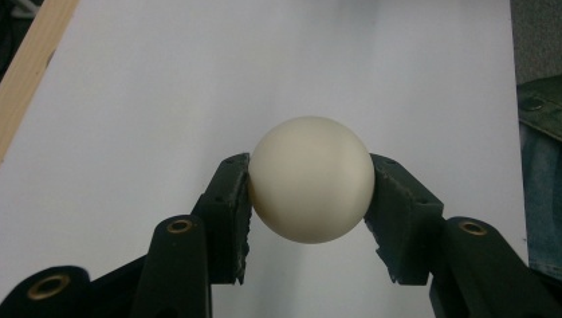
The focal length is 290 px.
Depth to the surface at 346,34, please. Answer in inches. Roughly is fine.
11 inches.
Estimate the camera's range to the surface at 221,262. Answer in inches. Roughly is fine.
3 inches.
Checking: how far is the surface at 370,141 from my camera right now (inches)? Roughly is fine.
10 inches.
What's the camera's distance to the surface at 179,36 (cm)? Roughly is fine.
33 centimetres.
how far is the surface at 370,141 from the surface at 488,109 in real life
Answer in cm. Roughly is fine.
10 centimetres.
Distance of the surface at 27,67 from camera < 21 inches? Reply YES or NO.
YES.
